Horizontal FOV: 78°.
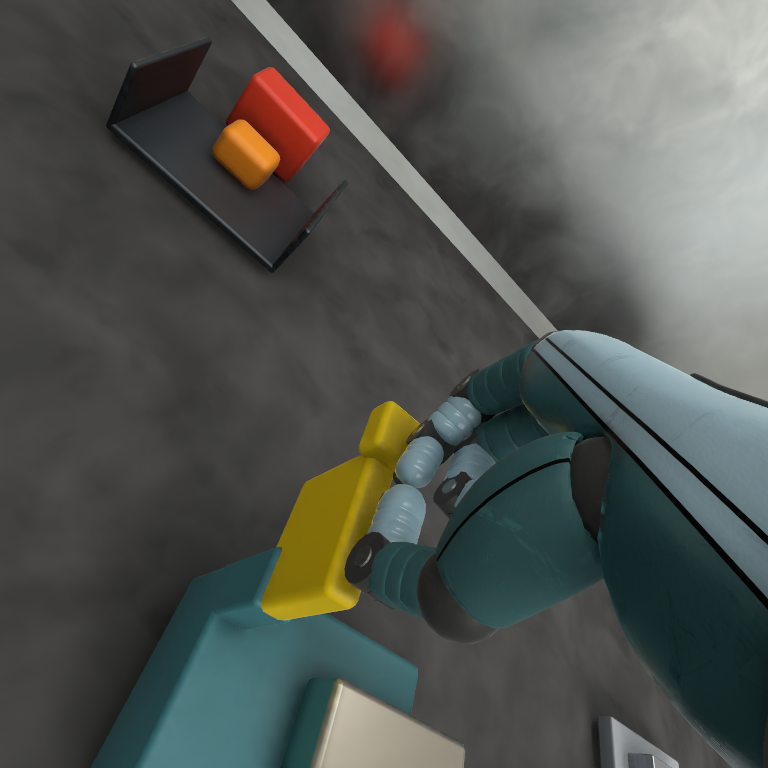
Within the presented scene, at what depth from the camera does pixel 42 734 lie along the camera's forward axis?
0.15m

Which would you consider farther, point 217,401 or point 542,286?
point 542,286

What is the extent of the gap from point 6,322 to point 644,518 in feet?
0.78

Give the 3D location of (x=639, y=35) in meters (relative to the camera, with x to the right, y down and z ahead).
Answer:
(0.206, -0.281, 0.381)

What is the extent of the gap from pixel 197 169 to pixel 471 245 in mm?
2677

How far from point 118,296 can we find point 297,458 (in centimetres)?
12.4

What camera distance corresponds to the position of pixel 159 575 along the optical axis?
0.20 metres

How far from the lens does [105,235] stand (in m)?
0.24

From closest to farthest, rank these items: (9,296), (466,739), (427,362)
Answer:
(9,296)
(466,739)
(427,362)

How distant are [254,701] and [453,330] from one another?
0.35 m

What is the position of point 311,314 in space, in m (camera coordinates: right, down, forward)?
(-0.050, -0.048, 0.325)

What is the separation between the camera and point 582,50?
39.7 cm

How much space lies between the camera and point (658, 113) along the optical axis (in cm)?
41.3

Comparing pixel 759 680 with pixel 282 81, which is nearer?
pixel 759 680

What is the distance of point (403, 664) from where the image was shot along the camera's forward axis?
0.671ft

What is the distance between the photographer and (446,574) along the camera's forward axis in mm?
90

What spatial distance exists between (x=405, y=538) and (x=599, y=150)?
1.498 feet

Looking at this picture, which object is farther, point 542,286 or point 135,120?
point 542,286

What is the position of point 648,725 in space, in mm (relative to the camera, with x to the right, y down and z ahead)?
(222, 287, 398)

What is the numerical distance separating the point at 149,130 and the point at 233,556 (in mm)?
248

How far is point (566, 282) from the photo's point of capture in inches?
21.30

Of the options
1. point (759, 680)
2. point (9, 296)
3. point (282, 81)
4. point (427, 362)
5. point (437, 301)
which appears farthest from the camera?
point (437, 301)

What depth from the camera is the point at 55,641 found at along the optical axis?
166mm
